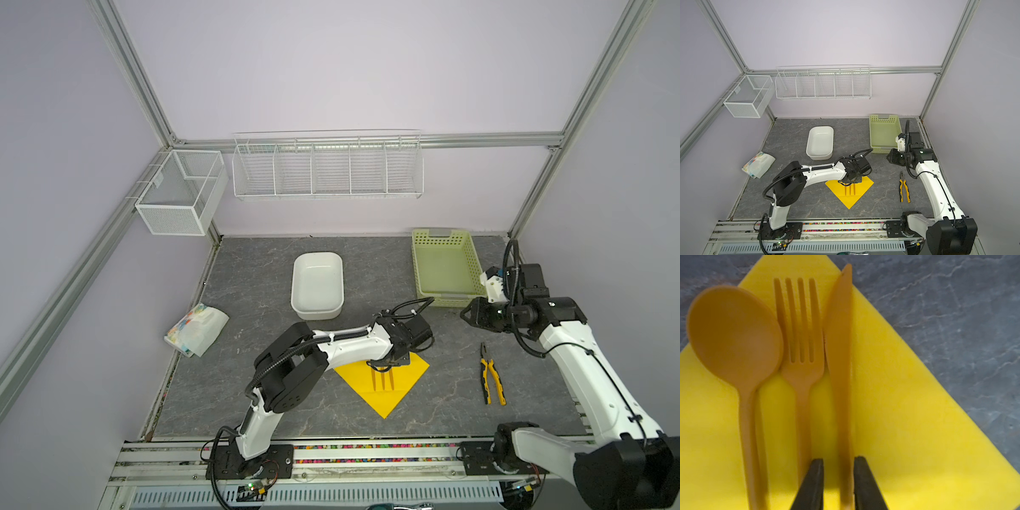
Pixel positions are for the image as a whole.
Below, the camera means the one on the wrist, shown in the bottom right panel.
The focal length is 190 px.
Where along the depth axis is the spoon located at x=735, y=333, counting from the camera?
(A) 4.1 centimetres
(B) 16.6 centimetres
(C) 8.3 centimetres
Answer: C
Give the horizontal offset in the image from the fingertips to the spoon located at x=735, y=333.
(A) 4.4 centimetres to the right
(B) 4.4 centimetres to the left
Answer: B
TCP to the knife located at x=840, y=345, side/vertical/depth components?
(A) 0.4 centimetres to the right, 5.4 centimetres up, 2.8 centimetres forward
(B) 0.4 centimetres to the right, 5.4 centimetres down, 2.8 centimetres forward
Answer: A
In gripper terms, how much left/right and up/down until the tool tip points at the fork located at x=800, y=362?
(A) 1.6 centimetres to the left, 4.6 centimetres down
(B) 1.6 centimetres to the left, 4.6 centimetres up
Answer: B
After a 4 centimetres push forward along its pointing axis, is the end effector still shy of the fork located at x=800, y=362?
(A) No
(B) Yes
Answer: A
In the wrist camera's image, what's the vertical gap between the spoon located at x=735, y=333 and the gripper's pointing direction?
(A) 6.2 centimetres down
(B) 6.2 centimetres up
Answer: B
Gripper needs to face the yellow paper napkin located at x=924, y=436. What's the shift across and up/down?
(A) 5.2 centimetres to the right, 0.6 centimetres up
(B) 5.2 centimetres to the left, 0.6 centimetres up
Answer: A
